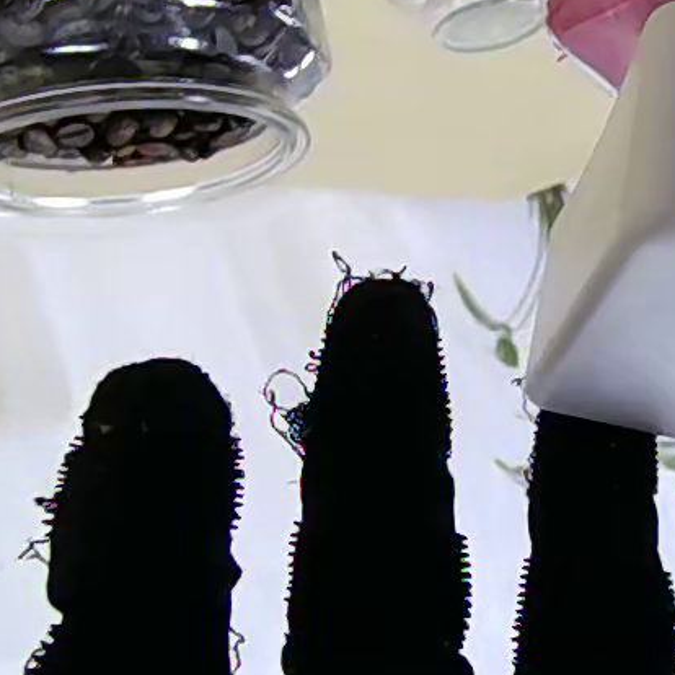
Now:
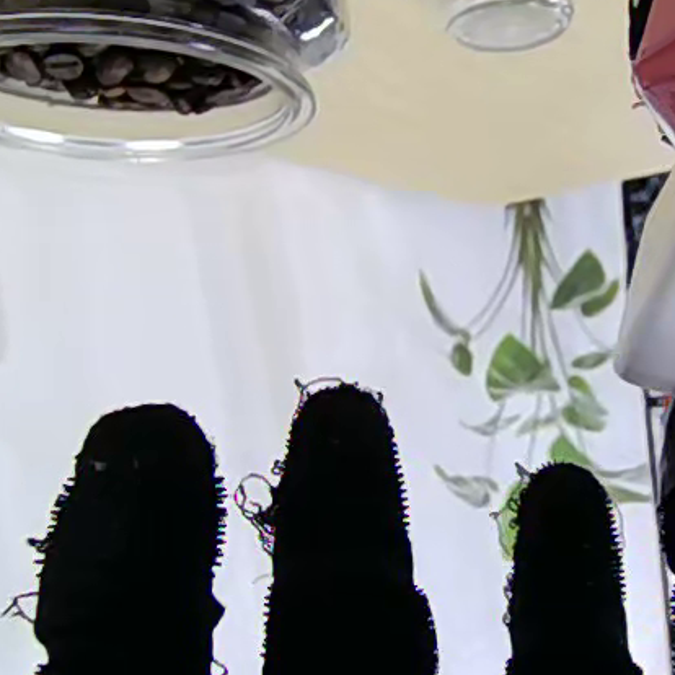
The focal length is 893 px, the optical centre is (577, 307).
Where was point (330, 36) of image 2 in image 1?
[313, 67]
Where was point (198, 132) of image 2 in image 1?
[208, 176]
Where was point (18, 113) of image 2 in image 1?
[42, 184]
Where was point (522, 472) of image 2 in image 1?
hidden
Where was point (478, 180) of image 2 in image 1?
[488, 172]
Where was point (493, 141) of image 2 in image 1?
[502, 136]
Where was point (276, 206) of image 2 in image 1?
[304, 231]
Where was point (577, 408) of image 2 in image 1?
hidden
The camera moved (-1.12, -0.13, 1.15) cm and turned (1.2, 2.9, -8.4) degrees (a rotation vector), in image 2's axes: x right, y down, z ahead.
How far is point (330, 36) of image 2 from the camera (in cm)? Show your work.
In image 1: (313, 67)
Lens distortion: small
With the camera's turn undone = (313, 67) rotated by (-1.2, -2.9, 8.4) degrees = (302, 44)
Disparity in x = 302 − 330 = -28 px
Pixels from centre = 302 − 577 = -275 px
Depth = (focal length × move right − pixels from centre × move ahead) / disparity = (893 × (-1.12) − (-275) × 1.15) / (-28) = (-1000.16 − (-316.25)) / (-28) = -683.91 / (-28) = 24.4 cm
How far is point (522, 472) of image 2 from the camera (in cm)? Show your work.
In image 1: hidden, so can't triangulate
Estimated depth ≈ 104.4 cm
